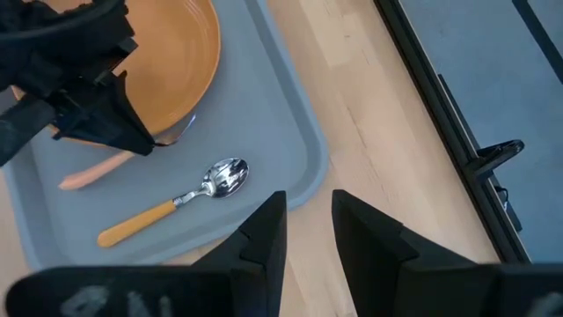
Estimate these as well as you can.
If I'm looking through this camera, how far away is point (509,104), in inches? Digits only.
48.5
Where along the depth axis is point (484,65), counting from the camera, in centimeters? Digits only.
125.9
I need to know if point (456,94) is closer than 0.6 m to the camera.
No.
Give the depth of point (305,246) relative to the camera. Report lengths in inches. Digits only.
13.4
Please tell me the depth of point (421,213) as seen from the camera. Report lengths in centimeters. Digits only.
35.1
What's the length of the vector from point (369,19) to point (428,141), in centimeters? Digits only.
18.6
